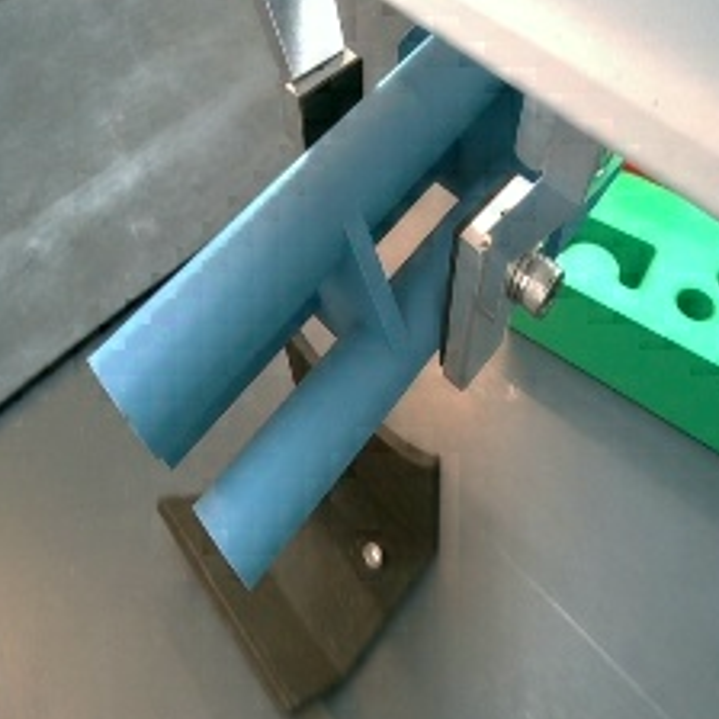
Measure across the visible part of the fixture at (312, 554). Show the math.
Actual size ~ 11.8 cm
Opposite edges: (221, 610), (438, 478)
Size in the image = sqrt((438 - 221)**2 + (610 - 478)**2) = 254 px
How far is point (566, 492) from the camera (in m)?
0.302
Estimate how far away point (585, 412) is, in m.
0.328
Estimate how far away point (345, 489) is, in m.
0.308
